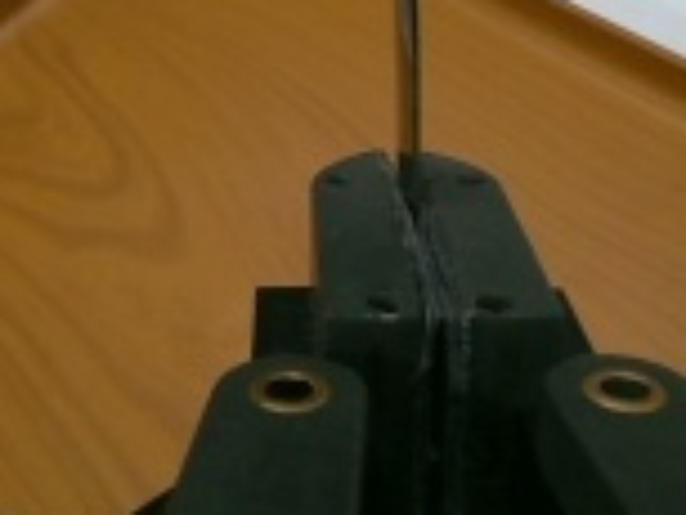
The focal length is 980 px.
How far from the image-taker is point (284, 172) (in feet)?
0.909

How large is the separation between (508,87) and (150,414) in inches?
5.12

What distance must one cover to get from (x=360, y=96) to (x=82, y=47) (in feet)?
0.384

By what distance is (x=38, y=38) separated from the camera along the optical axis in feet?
1.153

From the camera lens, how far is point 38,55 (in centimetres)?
34.6

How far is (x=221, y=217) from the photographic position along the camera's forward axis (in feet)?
0.902

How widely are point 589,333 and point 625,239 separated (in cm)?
2.6

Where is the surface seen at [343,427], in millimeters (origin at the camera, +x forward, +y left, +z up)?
(69, 0, -12)

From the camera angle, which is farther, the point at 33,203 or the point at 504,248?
the point at 33,203

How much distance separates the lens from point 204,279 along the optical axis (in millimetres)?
264

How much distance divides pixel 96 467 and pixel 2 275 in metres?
0.078

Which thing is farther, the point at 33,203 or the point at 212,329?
the point at 33,203

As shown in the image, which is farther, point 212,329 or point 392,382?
point 212,329

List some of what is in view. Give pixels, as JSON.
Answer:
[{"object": "thin handle", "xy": [405, 29]}]

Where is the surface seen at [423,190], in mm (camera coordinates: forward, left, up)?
(110, -9, 8)

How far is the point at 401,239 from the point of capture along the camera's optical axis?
0.095m

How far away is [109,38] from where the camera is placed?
0.338 meters

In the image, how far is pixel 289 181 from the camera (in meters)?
0.274
